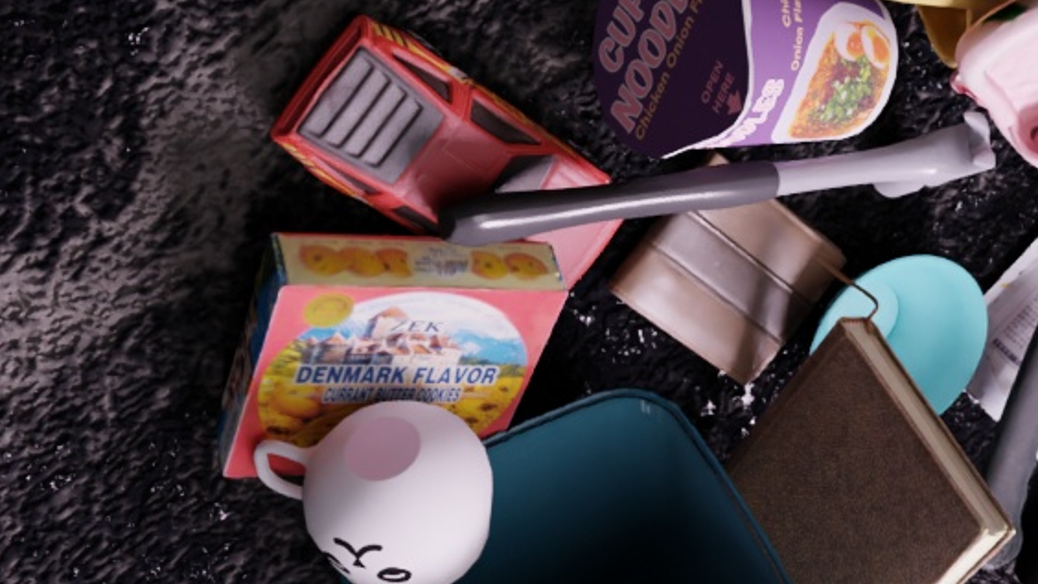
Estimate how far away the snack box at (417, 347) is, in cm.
84.8
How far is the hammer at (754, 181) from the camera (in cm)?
86.6
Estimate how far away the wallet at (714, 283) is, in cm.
95.7
